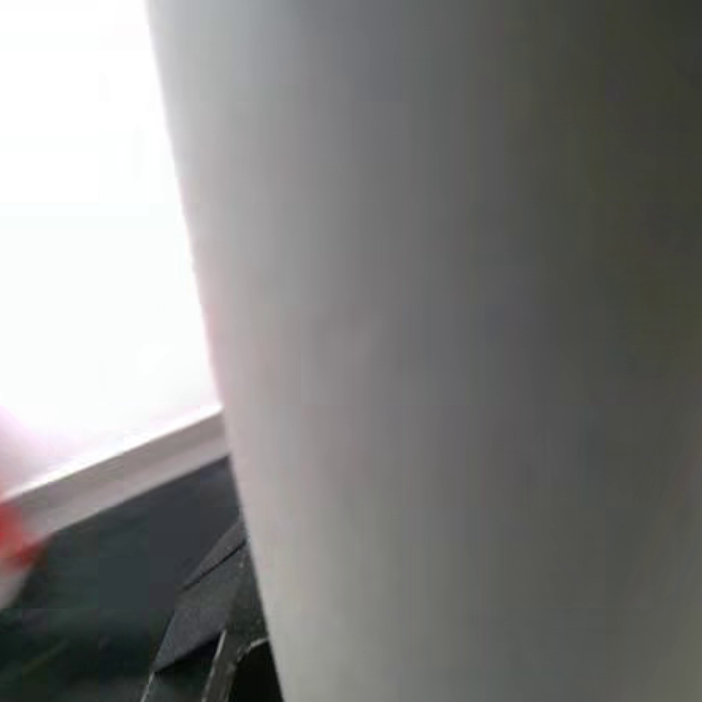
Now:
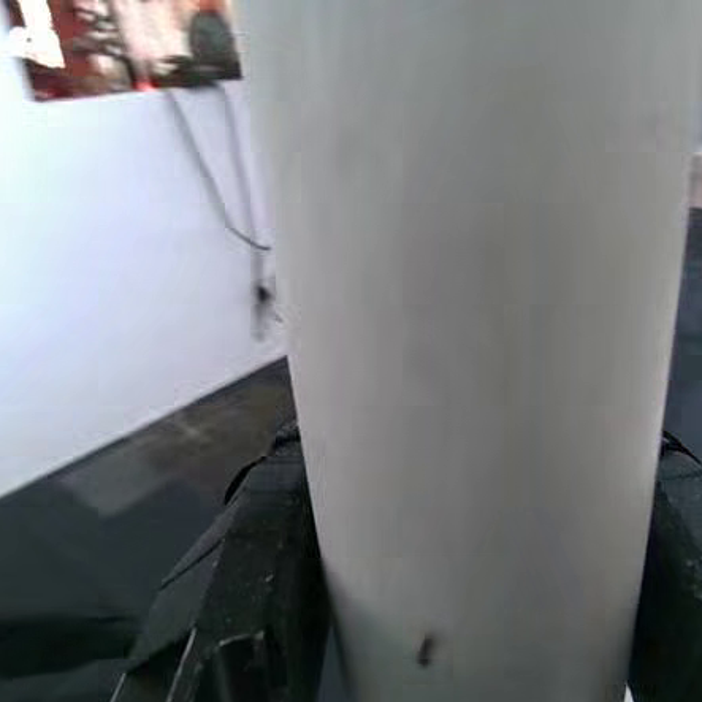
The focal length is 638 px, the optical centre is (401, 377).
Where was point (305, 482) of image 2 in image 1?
on the gripper
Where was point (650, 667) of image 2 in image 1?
on the gripper
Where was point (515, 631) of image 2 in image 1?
out of view
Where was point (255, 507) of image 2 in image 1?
on the gripper
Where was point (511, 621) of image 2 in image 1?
out of view
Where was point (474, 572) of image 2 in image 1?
out of view
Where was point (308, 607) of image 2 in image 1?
on the gripper
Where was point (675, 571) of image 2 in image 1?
on the gripper
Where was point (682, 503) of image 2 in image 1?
on the gripper
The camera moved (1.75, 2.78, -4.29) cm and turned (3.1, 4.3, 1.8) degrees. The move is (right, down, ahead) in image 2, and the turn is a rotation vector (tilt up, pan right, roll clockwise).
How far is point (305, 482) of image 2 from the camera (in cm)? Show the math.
Same point in image 1: it moves with the camera, so can't triangulate
Depth ≈ 7.6 cm
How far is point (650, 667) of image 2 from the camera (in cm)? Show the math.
Same point in image 1: it moves with the camera, so can't triangulate
Depth ≈ 6.9 cm
